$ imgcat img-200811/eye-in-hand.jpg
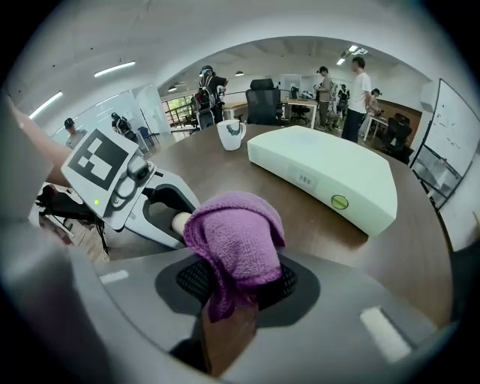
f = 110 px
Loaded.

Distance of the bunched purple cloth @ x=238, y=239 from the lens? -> 7.0 centimetres
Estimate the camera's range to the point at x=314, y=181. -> 17.4 centimetres
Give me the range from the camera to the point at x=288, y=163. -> 20.4 centimetres
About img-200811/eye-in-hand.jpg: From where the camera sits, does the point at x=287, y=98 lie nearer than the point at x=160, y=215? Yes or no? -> no
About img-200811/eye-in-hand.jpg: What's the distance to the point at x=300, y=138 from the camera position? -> 25.7 centimetres
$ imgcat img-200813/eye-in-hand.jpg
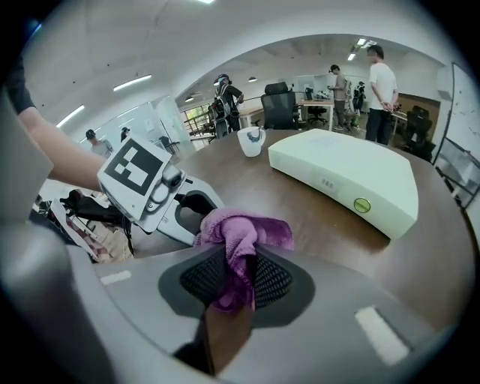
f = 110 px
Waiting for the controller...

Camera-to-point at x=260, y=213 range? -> 21.6 centimetres
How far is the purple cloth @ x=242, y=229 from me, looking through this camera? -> 9.6 centimetres
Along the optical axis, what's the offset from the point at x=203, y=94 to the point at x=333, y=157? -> -393.2 centimetres
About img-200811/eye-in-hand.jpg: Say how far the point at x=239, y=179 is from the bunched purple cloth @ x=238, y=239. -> 20.8 centimetres
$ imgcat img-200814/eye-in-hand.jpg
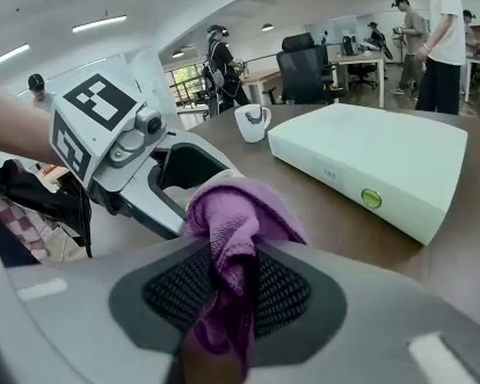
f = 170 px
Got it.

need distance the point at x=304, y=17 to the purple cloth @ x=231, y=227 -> 559.9 centimetres
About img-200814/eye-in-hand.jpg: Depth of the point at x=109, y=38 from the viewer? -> 291.6 centimetres
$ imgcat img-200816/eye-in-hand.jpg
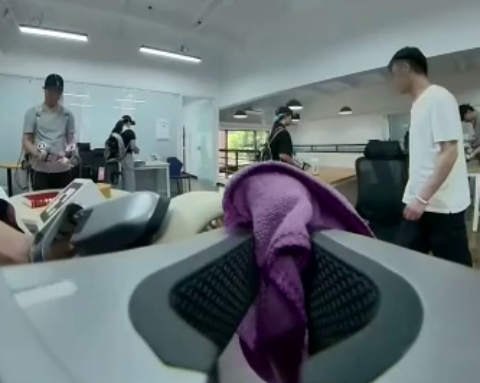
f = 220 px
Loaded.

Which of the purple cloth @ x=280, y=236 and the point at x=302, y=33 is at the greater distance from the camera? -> the point at x=302, y=33
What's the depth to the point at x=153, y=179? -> 486.3 centimetres
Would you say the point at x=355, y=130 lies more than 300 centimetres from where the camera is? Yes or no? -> yes
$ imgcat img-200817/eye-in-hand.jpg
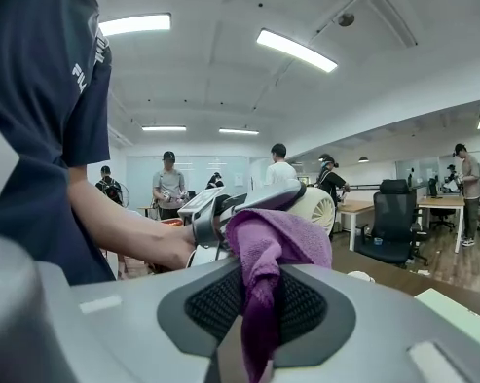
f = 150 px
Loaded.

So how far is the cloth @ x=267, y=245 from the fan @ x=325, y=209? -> 9.7 centimetres
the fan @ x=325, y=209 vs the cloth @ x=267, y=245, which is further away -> the fan
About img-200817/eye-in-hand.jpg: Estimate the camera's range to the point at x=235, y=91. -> 362.1 centimetres
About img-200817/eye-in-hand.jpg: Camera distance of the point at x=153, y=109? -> 410.6 centimetres
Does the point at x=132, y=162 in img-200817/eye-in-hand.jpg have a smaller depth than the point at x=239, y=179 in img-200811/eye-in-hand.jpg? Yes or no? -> no
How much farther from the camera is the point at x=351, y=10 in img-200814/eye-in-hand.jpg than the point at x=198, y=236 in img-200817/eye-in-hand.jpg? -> 220.3 centimetres
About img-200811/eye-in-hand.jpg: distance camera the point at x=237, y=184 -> 25.8 centimetres
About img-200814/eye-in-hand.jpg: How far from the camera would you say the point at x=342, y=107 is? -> 37.2 centimetres
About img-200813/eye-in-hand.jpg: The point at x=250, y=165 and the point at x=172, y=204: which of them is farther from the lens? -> the point at x=250, y=165
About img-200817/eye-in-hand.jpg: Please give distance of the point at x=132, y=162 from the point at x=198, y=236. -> 603.4 centimetres
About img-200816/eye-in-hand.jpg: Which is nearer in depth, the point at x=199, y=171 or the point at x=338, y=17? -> the point at x=338, y=17
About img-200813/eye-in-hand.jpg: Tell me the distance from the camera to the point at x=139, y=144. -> 10.5 centimetres
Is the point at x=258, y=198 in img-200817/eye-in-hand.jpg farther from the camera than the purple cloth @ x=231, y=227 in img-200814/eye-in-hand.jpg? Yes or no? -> yes
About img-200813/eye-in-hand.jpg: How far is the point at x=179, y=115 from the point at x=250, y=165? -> 596.3 centimetres
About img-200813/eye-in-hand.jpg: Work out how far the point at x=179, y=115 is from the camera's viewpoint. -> 443.4 centimetres
